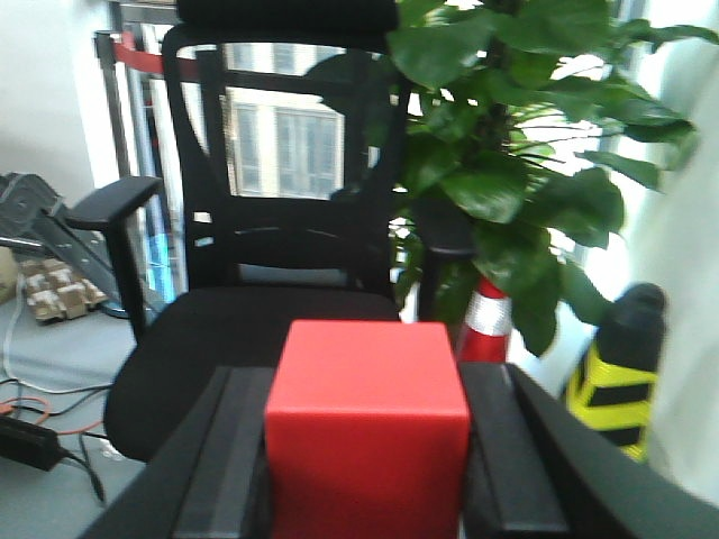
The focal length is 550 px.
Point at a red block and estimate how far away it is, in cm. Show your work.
Position in the image: (367, 421)
Endpoints: (266, 430), (467, 430)
Size in the image = 467 - 266 = 201 px
Actual size ≈ 3.1 cm
Distance = focal length × actual size / size in the image = 550 × 3.1 / 201 = 8.5 cm
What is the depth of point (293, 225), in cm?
114.9
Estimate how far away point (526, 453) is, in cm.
8.2
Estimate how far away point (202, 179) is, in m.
1.12
